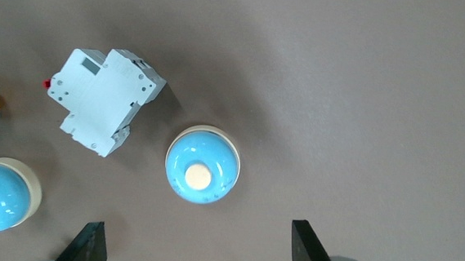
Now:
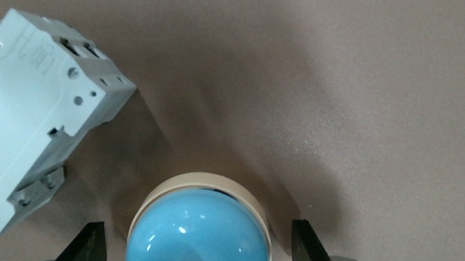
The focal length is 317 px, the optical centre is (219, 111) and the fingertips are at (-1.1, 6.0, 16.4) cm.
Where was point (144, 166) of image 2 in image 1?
[171, 123]
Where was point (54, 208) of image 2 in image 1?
[124, 148]
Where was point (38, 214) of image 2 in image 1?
[117, 152]
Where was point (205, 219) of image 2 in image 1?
[205, 145]
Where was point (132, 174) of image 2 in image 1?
[165, 128]
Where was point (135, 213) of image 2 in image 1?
[169, 145]
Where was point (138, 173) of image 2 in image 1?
[168, 127]
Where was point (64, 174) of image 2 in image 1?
[129, 129]
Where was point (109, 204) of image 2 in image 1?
[153, 144]
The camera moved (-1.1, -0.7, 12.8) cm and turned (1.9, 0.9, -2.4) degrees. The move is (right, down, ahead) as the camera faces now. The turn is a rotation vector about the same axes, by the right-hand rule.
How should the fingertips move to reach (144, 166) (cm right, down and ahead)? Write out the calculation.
In image 1: (171, 123)
Lens distortion: small
Without the rotation = (171, 123) rotated by (-1.9, -0.9, 2.4) degrees = (165, 131)
Disparity in y = 131 − 166 = -35 px
Pixels from centre = 131 − 111 = 20 px
Depth = (focal length × move down − pixels from centre × move ahead) ÷ disparity = (317 × (-0.7) − 20 × 12.8) ÷ (-35) = (-221.9 − 256) ÷ (-35) = -477.9 ÷ (-35) = 13.7 cm
Right of the camera = (x − centre x) × depth ÷ focal length = (144 − 219) × 13.7 ÷ 317 = -3.2 cm
Down from the camera = (y − centre y) × depth ÷ focal length = (166 − 111) × 13.7 ÷ 317 = 2.4 cm
From the fingertips = (right, down, depth) − fingertips = (-3.2, 2.4, 13.7) − (-1.1, 6.0, 16.4) = (-2.1, -3.6, -2.7) cm
Is that point where the fingertips would close? no
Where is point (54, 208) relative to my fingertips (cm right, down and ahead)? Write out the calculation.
In image 1: (124, 148)
Lens distortion: small
Without the rotation = (124, 148) rotated by (-1.9, -0.9, 2.4) degrees = (116, 155)
Disparity in x = 116 − 54 = 62 px
Pixels from centre = 116 − 219 = -103 px
Depth = (focal length × move right − pixels from centre × move ahead) ÷ disparity = (317 × (-1.1) − (-103) × 12.8) ÷ 62 = (-348.7 − (-1318.4)) ÷ 62 = 969.7 ÷ 62 = 15.6 cm
Right of the camera = (x − centre x) × depth ÷ focal length = (54 − 219) × 15.6 ÷ 317 = -8.1 cm
Down from the camera = (y − centre y) × depth ÷ focal length = (208 − 111) × 15.6 ÷ 317 = 4.8 cm
From the fingertips = (right, down, depth) − fingertips = (-8.1, 4.8, 15.6) − (-1.1, 6.0, 16.4) = (-7.0, -1.2, -0.8) cm
Is that point where the fingertips would close? no
